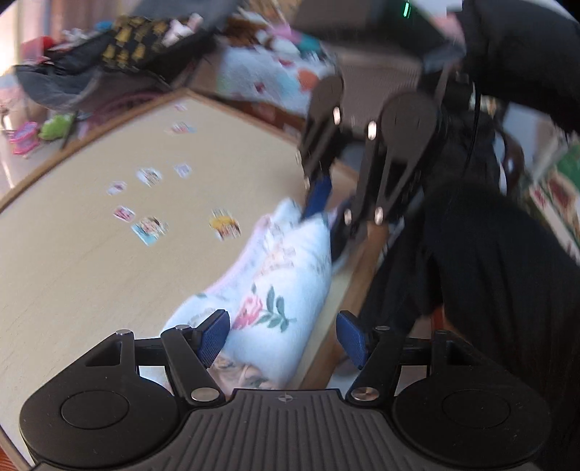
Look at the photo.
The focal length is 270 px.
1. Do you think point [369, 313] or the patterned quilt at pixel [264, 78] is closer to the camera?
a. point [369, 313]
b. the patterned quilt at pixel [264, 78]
a
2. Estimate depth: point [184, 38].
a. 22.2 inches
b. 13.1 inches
a
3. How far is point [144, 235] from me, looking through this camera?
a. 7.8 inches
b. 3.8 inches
a
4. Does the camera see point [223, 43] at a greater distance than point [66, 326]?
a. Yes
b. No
a
